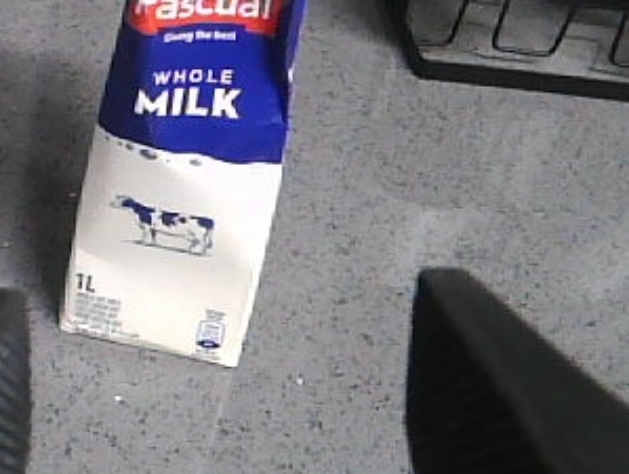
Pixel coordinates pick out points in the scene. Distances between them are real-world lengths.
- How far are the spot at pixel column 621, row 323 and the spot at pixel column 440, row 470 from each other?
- 42.9 cm or so.
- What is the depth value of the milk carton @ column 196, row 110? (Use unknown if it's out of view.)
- It's about 34.9 cm away.
